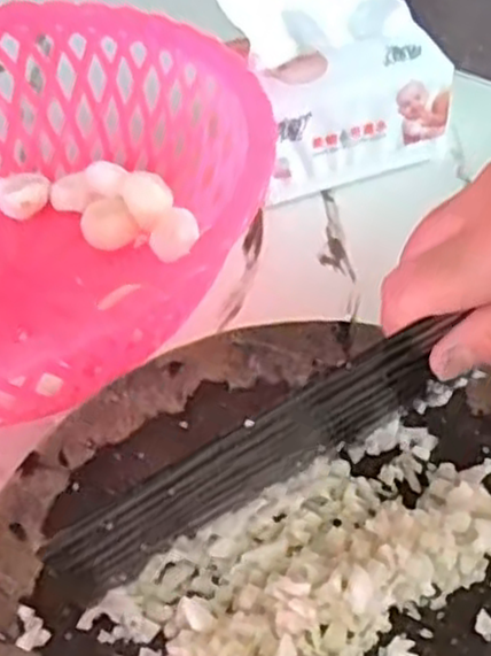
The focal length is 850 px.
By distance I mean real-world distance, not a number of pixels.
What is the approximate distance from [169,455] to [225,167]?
181 mm

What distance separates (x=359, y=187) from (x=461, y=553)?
293mm

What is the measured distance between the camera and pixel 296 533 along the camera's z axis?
1.061 feet

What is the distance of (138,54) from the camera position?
52.6cm

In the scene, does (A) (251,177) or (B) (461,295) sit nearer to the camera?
(B) (461,295)

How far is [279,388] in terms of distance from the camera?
1.276ft

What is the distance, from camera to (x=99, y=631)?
313 mm

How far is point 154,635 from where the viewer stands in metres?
0.308

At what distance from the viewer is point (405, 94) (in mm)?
519

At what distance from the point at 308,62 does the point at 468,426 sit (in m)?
0.258

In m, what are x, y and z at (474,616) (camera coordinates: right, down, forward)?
(0.084, 0.106, 0.299)

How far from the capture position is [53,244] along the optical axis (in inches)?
20.46

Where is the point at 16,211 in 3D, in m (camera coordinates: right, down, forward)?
(-0.134, -0.067, 0.528)

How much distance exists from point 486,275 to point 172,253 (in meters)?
0.248

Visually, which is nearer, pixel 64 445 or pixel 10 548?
pixel 10 548

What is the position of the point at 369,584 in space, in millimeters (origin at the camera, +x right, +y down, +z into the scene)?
(44, 91, 293)

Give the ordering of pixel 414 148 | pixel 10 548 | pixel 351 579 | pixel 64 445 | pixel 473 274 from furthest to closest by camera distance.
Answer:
pixel 414 148, pixel 64 445, pixel 10 548, pixel 351 579, pixel 473 274

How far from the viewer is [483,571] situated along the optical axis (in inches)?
12.14

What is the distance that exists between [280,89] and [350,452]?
24.5cm

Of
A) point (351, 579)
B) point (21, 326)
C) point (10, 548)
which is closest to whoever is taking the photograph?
point (351, 579)

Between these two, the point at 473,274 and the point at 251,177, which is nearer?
the point at 473,274

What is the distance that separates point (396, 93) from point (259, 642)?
0.347 metres

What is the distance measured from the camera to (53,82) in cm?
54.9
